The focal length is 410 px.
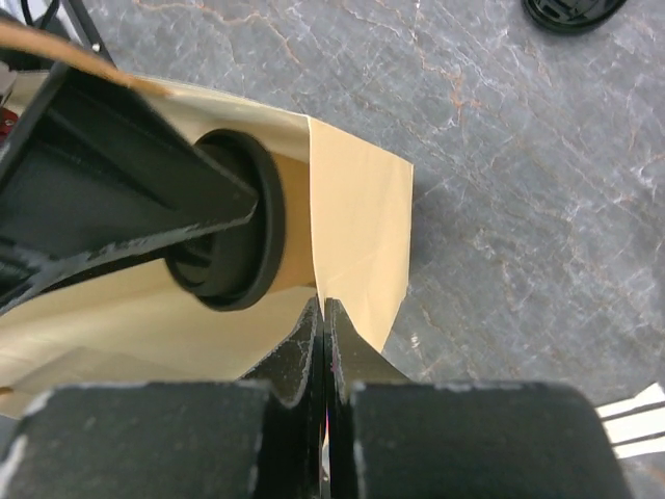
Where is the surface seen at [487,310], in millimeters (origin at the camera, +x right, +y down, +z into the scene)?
(151, 58, 390)

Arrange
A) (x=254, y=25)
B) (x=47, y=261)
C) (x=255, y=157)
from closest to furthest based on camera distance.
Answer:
(x=47, y=261) → (x=255, y=157) → (x=254, y=25)

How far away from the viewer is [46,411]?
0.033 metres

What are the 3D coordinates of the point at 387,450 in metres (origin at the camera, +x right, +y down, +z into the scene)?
(0.004, 0.015, 0.031)

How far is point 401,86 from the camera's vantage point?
0.411m

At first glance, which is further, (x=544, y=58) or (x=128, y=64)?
(x=128, y=64)

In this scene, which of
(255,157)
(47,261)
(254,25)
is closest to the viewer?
(47,261)

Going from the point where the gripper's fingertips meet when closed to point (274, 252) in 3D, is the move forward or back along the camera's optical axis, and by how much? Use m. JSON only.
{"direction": "forward", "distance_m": 0.028}

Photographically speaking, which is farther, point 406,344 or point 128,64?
point 128,64

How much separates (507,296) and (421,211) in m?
0.116

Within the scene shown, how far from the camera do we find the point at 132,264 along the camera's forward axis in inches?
8.04

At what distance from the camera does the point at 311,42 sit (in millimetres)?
429

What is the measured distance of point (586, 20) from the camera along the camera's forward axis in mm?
357

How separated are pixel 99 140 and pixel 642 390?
0.458 meters

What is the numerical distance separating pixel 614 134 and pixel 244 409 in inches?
17.93

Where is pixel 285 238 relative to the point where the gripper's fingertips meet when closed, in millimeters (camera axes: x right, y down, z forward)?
(-18, -26, 32)

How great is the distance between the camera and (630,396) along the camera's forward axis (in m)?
0.367

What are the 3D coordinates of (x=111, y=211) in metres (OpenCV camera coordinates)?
(-0.069, -0.012, 0.127)

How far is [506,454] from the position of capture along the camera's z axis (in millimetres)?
31

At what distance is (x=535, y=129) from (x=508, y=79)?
5.6 cm

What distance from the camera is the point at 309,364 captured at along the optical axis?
0.287 feet

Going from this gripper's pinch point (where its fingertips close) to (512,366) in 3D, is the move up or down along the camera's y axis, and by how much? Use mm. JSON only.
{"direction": "down", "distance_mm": 90}

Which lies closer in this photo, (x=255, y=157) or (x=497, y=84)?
(x=255, y=157)

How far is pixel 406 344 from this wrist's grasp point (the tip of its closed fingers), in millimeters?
273

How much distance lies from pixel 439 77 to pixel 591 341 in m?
0.292

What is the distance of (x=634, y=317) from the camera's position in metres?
0.368

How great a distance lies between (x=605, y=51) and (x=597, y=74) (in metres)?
0.022
